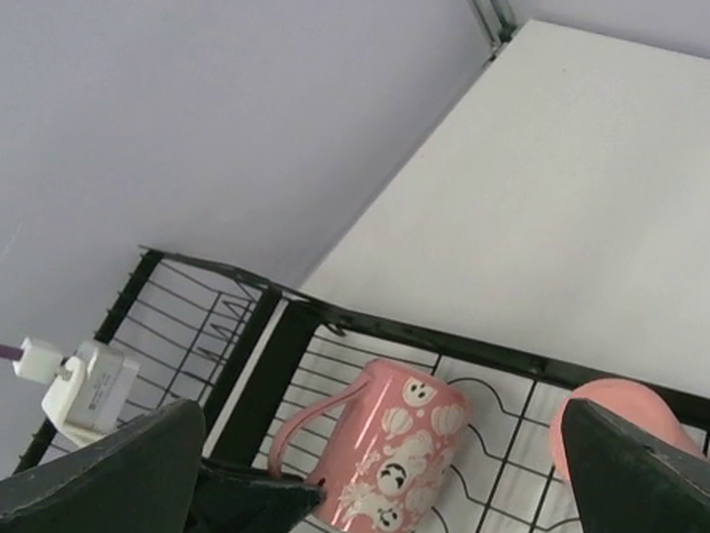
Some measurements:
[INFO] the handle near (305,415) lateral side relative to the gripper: left
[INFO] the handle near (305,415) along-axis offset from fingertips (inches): 5.7
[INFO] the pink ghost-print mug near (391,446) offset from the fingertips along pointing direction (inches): 4.7
